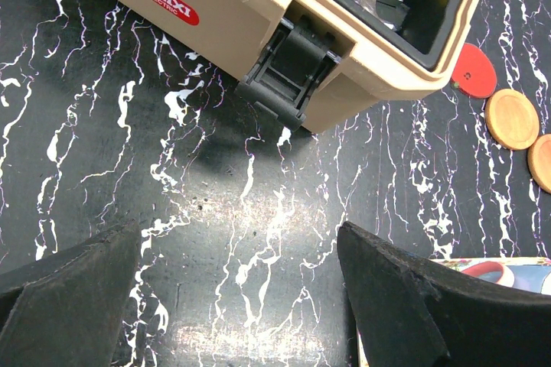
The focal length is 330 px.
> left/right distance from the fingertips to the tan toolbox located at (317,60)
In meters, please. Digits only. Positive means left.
-0.054
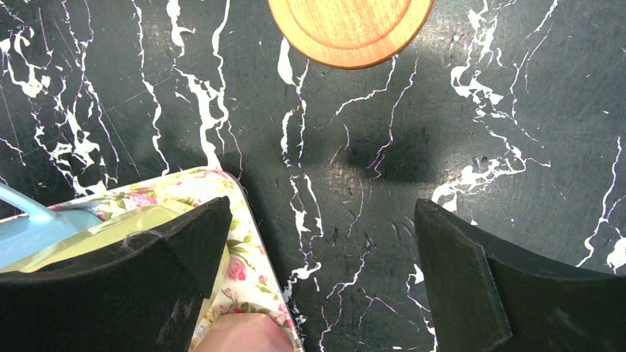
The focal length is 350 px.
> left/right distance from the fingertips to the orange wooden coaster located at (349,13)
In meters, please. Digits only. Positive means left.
-0.016
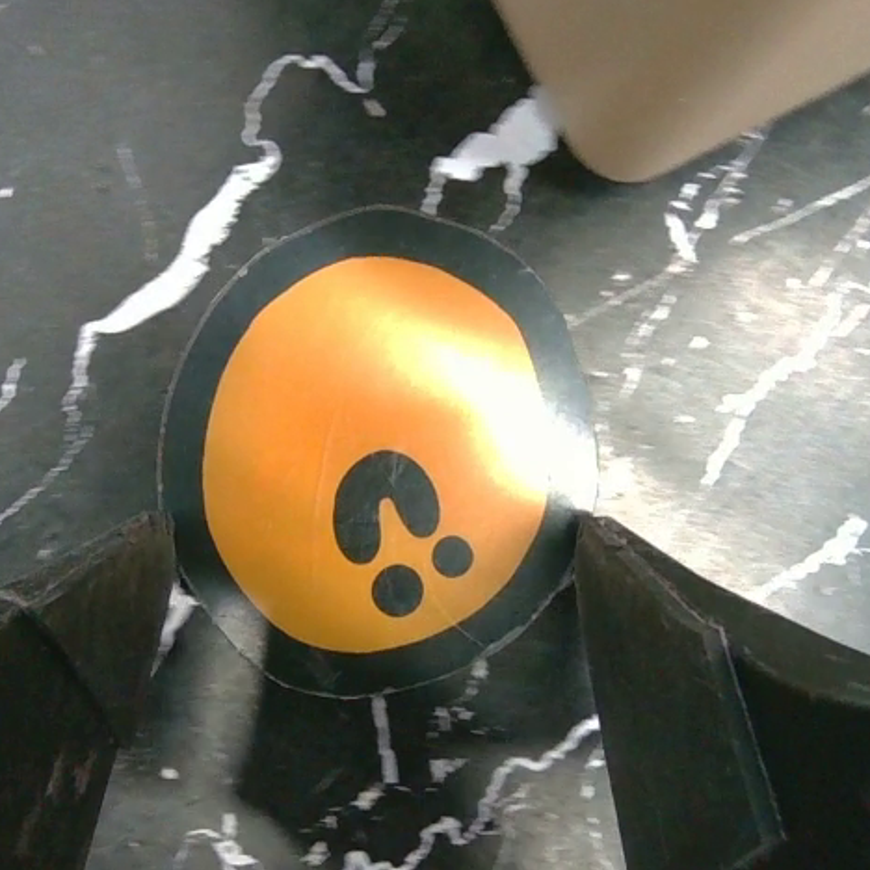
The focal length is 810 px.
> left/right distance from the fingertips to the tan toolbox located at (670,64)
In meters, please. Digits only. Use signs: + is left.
-0.041
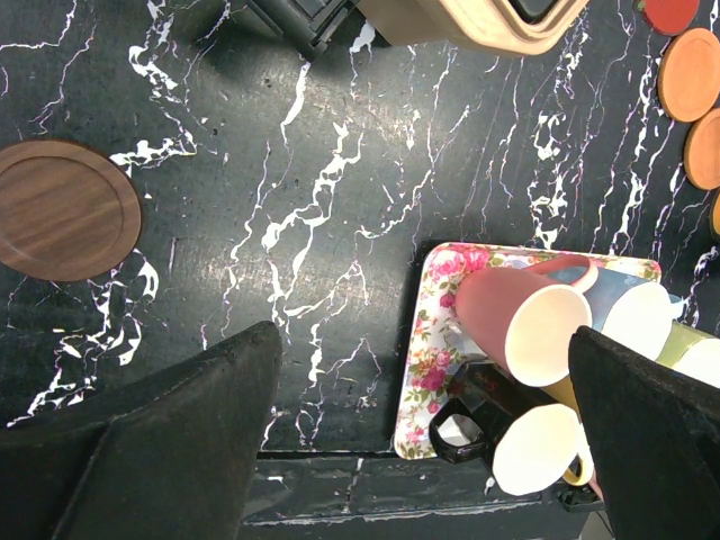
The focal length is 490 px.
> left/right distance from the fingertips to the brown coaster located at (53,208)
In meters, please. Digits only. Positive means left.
0.233
